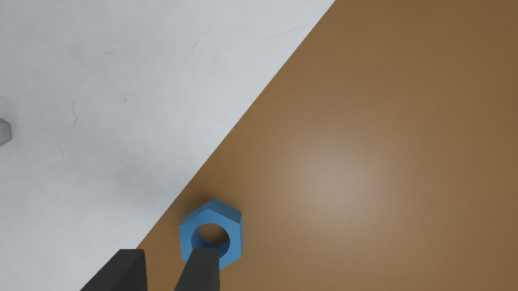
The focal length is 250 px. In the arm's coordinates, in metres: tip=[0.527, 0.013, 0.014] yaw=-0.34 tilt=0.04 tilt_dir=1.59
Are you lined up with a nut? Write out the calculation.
Nut: at (218, 217)
Spot straight below the gripper: (191, 233)
Error right in the image ~ 0.015 m
Error up in the image ~ 0.009 m
Image right, in the arm's axes = (cos(yaw), sin(yaw)) = (cos(-0.34), sin(-0.34)) = (0.943, -0.333)
Image up, in the arm's axes = (-sin(yaw), cos(yaw)) = (0.333, 0.943)
Move = error right * image right + error up * image up = 0.015 * (0.943, -0.333) + 0.009 * (0.333, 0.943) = (0.017, 0.003) m
Goal = tip + move = (0.527, 0.013) + (0.017, 0.003) = (0.544, 0.016) m
Distance to move = sqrt(0.017**2 + 0.003**2) = 0.017 m
Lined up (within 0.02 m)? 0.017 < 0.02, so yes
